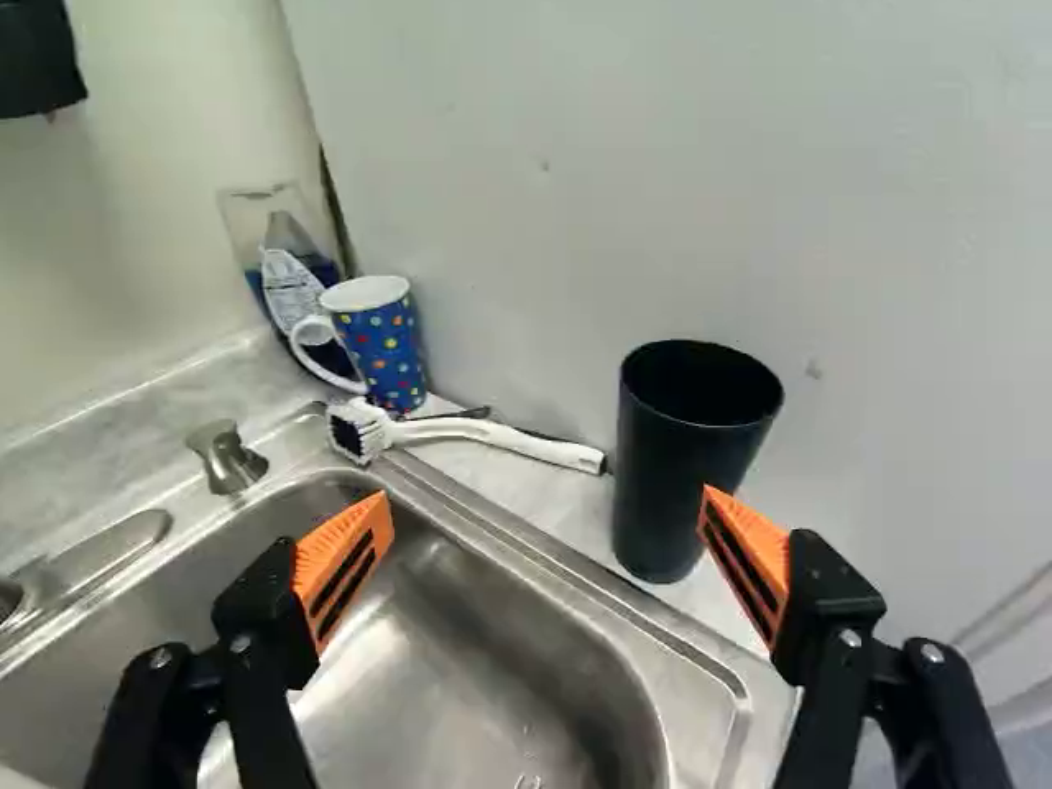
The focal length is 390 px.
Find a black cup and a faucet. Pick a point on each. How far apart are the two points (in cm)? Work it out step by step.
Black cup: at (699, 403), depth ≈ 27.7 cm
Faucet: at (235, 467), depth ≈ 38.1 cm
Difference in the image plane ≈ 41.5 cm
Depth difference = 38.1 − 27.7 = 10.4 cm
Distance = √(difference in the image plane² + depth difference²) = √(41.5² + 10.4²) = 42.8 cm
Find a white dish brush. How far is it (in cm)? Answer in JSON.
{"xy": [364, 431], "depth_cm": 38.3}
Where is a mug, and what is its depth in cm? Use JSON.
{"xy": [370, 313], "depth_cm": 37.8}
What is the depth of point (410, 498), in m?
0.374
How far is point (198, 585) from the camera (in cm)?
34.9
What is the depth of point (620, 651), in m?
0.267
